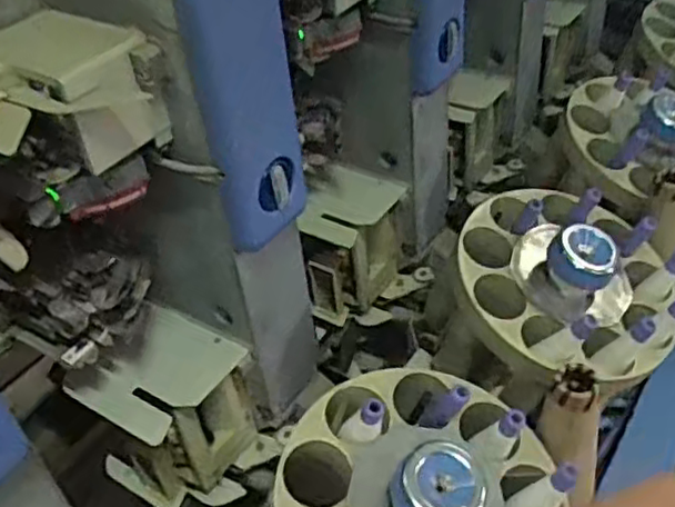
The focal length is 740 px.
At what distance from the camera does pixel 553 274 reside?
0.785 metres

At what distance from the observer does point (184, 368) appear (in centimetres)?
78.4

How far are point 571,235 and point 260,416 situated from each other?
1.306ft

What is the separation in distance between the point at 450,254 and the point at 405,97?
23.5 cm

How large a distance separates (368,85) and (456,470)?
0.496 meters

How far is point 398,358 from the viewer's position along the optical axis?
1084 millimetres

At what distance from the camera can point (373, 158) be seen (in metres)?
0.929

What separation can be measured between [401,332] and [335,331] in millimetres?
110

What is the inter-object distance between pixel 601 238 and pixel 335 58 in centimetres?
35.9

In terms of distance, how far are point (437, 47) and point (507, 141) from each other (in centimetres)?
37.8

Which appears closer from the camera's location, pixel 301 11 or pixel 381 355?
pixel 301 11

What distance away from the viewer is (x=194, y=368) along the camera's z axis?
0.779m

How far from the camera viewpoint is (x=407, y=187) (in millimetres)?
959

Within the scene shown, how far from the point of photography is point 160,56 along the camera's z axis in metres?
0.564

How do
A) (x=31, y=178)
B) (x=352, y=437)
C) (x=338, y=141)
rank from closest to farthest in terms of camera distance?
(x=31, y=178), (x=352, y=437), (x=338, y=141)

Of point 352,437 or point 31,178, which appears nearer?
point 31,178

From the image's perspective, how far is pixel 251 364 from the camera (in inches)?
30.28

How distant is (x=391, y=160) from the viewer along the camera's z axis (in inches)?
37.19

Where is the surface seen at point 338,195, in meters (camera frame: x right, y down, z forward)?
(0.001, -0.077, 0.978)

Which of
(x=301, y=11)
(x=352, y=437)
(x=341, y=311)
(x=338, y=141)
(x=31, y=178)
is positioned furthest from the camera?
(x=341, y=311)

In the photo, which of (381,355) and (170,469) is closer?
(170,469)

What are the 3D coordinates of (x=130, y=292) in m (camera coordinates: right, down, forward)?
(-0.197, 0.038, 0.708)

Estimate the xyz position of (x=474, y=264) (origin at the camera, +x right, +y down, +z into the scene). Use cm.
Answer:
(14.8, 1.1, 79.0)
